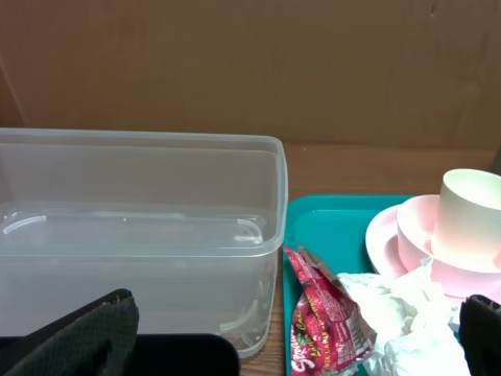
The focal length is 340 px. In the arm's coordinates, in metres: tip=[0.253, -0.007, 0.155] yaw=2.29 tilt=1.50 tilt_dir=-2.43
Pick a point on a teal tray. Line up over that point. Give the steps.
Teal tray: pixel (330, 226)
Going straight down, the gripper lands: below the image
Error right in the image ≈ 0.047 m
Error up in the image ≈ 0.260 m
Image right, in the arm's axes = (cos(yaw), sin(yaw)) = (cos(2.29), sin(2.29)) = (-0.659, 0.752)
Image up, in the arm's axes = (-sin(yaw), cos(yaw)) = (-0.752, -0.659)
Move = error right · image right + error up · image up = 0.047 · (-0.659, 0.752) + 0.260 · (-0.752, -0.659) = (-0.226, -0.136) m
Target = tip + move = (0.253, -0.007) + (-0.226, -0.136) = (0.027, -0.143) m
Length of the move = √((-0.226)² + (-0.136)²) = 0.264 m
Lined up before the move (within 0.02 m)? 0.264 ≥ 0.02, so no
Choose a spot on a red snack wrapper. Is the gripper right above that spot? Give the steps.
Red snack wrapper: pixel (320, 307)
Going straight down, the gripper lands: below the image
Error right in the image ≈ 0.025 m
Error up in the image ≈ 0.109 m
Image right, in the arm's axes = (cos(yaw), sin(yaw)) = (cos(2.29), sin(2.29)) = (-0.659, 0.752)
Image up, in the arm's axes = (-sin(yaw), cos(yaw)) = (-0.752, -0.659)
Move = error right · image right + error up · image up = 0.025 · (-0.659, 0.752) + 0.109 · (-0.752, -0.659) = (-0.098, -0.053) m
Target = tip + move = (0.253, -0.007) + (-0.098, -0.053) = (0.155, -0.060) m
Length of the move = √((-0.098)² + (-0.053)²) = 0.111 m
Lined up (within 0.02 m)? 0.111 ≥ 0.02, so no
